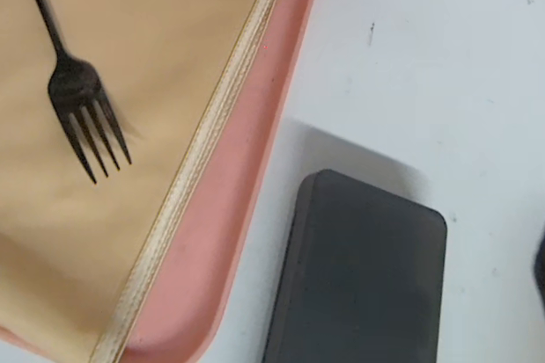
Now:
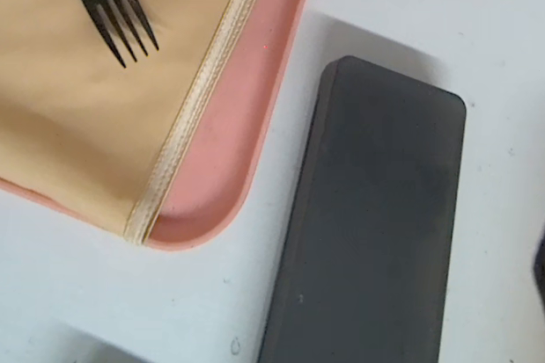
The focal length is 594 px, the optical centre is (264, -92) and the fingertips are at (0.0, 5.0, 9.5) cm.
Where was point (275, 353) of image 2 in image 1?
out of view
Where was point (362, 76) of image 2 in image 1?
[340, 190]
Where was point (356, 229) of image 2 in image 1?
out of view
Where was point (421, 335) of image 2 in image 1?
out of view
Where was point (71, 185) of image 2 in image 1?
[33, 316]
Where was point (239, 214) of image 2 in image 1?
[211, 345]
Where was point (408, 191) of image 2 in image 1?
[388, 317]
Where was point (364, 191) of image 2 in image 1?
[343, 318]
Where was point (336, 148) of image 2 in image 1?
[314, 270]
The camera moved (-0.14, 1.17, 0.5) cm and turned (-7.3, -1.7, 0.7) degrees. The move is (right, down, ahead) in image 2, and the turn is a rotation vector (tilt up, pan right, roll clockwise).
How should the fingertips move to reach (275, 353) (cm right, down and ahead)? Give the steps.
Match in image 1: out of view, so can't triangulate
Depth ≈ 23.4 cm
Right of the camera ≈ 0.4 cm
Down from the camera ≈ 16.5 cm
Offset = (right, down, depth) - fingertips = (0.4, 16.5, 23.4) - (0.0, 5.0, 9.5) = (0.4, 11.5, 13.9) cm
Is that point where the fingertips would close? no
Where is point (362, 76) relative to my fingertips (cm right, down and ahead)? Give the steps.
Match in image 1: (340, 190)
Lens distortion: small, but non-square pixels can throw off triangulation
Depth ≈ 28.2 cm
Right of the camera ≈ 4.7 cm
Down from the camera ≈ 7.5 cm
Offset = (right, down, depth) - fingertips = (4.7, 7.5, 28.2) - (0.0, 5.0, 9.5) = (4.7, 2.5, 18.7) cm
Is that point where the fingertips would close? no
